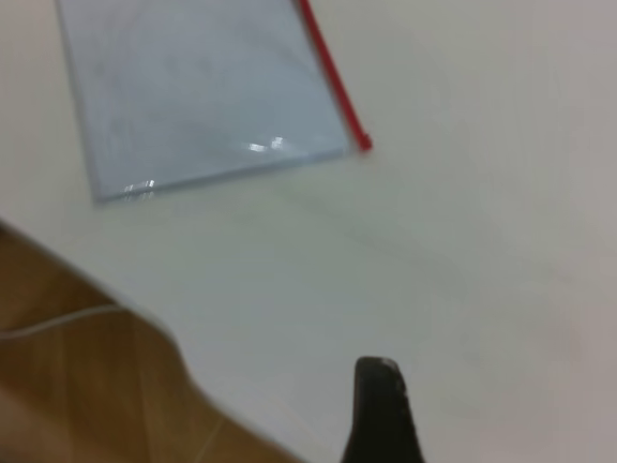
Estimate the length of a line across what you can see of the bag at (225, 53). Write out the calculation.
True size: about 23.3 cm
Edges: (71, 83), (321, 35)
Size in the image = sqrt((321 - 71)^2 + (83 - 35)^2) = 255 px
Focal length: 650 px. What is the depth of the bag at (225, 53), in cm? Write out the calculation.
Distance = focal length * true size / size in the image = 650 * 23.3 / 255 = 59.4 cm
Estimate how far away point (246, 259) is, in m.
0.507
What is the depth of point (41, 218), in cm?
50.9
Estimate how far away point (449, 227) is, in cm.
53.8
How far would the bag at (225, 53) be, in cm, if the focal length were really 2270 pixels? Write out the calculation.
Distance = focal length * true size / size in the image = 2270 * 23.3 / 255 = 207.4 cm
